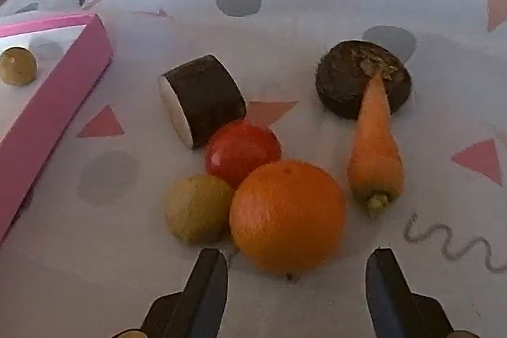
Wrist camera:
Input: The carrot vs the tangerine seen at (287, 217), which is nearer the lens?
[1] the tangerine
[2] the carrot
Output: 1
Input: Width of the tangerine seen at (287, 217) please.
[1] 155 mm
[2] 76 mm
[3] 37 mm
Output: 3
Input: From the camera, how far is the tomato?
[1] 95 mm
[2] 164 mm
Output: 2
